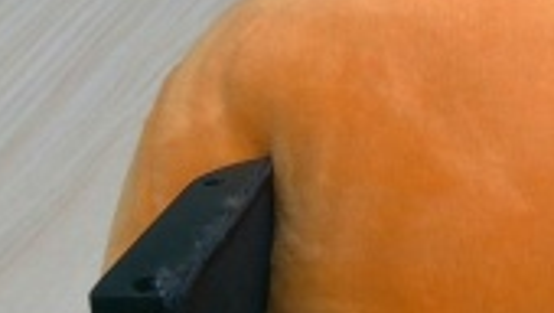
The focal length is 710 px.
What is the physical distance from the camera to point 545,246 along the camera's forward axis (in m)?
0.076

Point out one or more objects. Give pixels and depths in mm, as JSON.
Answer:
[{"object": "toy", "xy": [487, 259], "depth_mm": 77}]

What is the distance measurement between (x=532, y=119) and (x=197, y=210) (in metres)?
0.039

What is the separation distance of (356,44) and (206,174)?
0.025 meters

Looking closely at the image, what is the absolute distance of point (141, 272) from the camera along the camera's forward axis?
7.1 cm

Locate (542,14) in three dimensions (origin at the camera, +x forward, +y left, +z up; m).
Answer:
(0.084, -0.033, 0.018)

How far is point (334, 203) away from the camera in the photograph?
0.284ft

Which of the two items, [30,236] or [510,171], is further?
[30,236]

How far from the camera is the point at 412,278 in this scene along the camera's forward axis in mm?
80

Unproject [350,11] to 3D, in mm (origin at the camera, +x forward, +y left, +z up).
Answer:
(90, -9, 18)

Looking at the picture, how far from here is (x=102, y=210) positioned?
0.703ft

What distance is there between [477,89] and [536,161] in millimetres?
11

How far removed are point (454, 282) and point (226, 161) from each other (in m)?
0.035

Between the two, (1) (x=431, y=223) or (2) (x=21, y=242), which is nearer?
(1) (x=431, y=223)

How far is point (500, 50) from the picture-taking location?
81mm

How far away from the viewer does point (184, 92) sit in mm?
103

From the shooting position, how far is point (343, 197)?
8.6 cm
